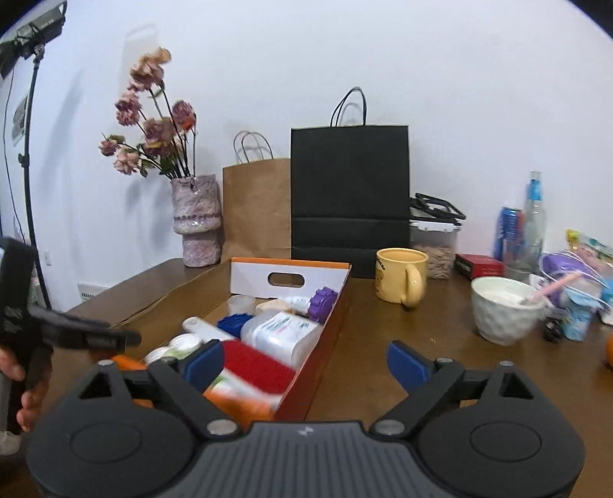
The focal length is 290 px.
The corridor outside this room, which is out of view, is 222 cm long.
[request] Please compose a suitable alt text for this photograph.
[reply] A gripper's view of a table with an open box of assorted items, paper bags, a mug and a vase of flowers.
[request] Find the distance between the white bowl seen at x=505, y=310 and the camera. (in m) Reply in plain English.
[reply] Approximately 0.293 metres.
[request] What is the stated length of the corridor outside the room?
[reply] 222 cm
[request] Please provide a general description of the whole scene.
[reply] A brown table stands against a plain white wall and holds an open box of assorted items, two paper bags, a mug, a bowl and a vase of flowers. Dark gripper parts with blue pads appear along the bottom edge. At the left, a hand holds a black device near a tall stand.
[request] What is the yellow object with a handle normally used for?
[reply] It is normally used for holding drinks such as coffee or tea.
